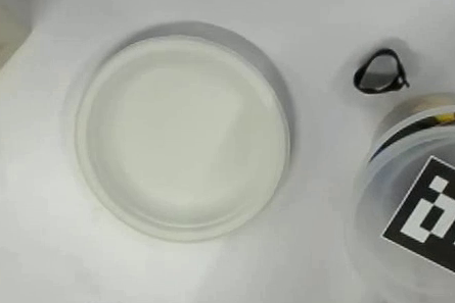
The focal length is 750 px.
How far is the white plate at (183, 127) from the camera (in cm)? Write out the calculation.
Actual span: about 14.6 cm
Edge pixels: (83, 96), (279, 180)
Span in pixels = sqrt((279 - 83)^2 + (180 - 96)^2) = 213 px
Distance = focal length * actual span / span in pixels = 750 * 14.6 / 213 = 51.4 cm
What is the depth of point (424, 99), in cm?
47.9
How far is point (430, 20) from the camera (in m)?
0.469
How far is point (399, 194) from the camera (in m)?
0.448
